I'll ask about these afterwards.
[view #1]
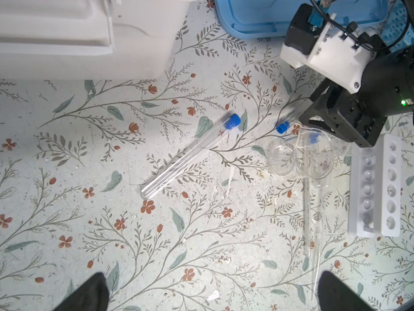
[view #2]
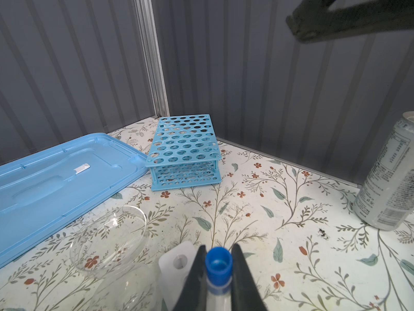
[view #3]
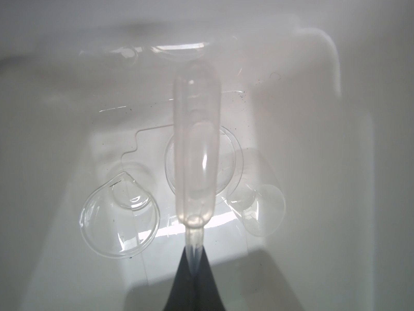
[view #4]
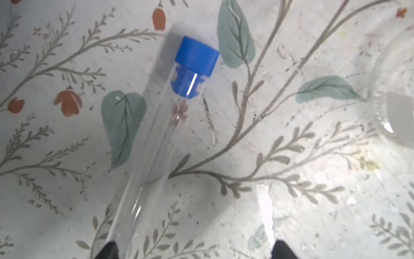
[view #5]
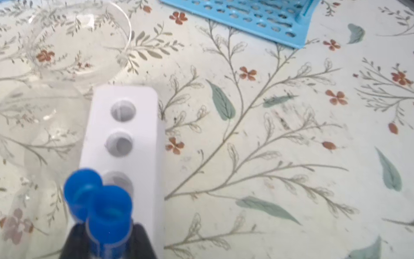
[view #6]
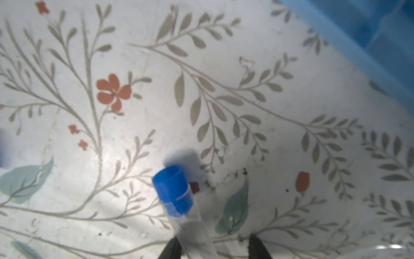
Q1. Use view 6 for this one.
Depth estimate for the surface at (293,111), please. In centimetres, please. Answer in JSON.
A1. {"estimate_cm": 7}

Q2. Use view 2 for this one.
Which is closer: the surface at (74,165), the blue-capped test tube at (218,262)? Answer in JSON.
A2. {"estimate": "blue-capped test tube at (218,262)"}

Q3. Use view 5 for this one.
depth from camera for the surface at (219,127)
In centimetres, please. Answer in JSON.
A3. {"estimate_cm": 22}

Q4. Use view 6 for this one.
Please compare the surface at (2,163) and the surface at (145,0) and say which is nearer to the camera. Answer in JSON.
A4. {"estimate": "surface at (145,0)"}

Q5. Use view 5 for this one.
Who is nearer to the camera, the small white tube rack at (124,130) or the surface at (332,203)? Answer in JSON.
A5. {"estimate": "small white tube rack at (124,130)"}

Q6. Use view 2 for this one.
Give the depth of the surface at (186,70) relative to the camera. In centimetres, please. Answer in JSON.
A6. {"estimate_cm": 55}

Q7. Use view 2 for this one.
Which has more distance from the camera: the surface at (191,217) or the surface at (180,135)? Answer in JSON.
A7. {"estimate": "surface at (180,135)"}

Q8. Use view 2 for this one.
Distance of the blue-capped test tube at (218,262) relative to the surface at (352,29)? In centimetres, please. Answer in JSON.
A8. {"estimate_cm": 11}

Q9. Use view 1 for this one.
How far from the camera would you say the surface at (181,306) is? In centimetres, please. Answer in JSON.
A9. {"estimate_cm": 26}

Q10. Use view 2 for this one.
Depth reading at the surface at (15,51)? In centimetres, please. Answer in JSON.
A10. {"estimate_cm": 38}

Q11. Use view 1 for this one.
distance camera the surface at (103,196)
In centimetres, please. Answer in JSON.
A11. {"estimate_cm": 25}

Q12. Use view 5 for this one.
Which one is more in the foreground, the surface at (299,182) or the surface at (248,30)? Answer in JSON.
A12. {"estimate": "surface at (299,182)"}

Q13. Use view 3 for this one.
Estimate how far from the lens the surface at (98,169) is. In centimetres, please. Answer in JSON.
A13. {"estimate_cm": 18}

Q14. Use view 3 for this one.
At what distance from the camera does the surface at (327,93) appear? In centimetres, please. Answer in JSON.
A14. {"estimate_cm": 13}

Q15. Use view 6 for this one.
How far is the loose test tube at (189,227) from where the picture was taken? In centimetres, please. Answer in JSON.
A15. {"estimate_cm": 8}

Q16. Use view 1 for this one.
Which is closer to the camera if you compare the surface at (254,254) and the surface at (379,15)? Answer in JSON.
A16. {"estimate": "surface at (254,254)"}

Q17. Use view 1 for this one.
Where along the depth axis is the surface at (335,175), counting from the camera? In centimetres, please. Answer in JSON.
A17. {"estimate_cm": 34}

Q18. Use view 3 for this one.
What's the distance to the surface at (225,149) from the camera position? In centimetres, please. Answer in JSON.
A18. {"estimate_cm": 22}

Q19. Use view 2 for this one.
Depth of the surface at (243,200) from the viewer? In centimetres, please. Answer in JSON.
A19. {"estimate_cm": 29}

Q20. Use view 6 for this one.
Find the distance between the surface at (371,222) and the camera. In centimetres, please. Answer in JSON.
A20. {"estimate_cm": 8}

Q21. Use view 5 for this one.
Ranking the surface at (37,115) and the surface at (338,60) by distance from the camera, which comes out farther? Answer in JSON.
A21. {"estimate": "surface at (338,60)"}

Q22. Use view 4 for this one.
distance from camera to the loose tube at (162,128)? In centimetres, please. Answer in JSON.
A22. {"estimate_cm": 12}

